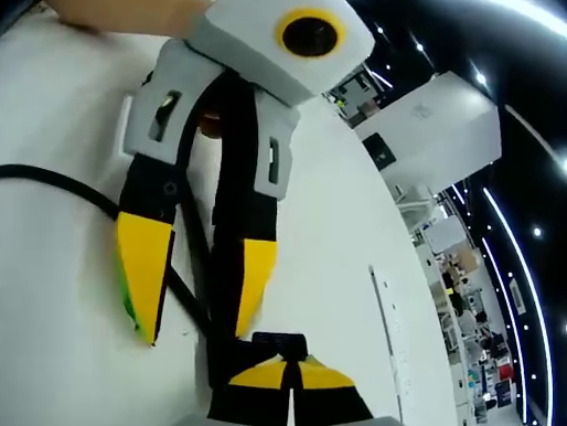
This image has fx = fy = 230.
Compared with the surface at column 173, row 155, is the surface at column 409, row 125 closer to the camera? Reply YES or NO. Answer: NO.
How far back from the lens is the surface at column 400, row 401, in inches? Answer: 7.0
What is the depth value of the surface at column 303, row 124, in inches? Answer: 16.9
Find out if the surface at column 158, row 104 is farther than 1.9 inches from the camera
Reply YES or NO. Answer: YES.
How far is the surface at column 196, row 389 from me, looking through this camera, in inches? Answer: 2.9
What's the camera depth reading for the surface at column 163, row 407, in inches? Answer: 2.3
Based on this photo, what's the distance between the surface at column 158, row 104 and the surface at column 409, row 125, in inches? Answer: 114.8
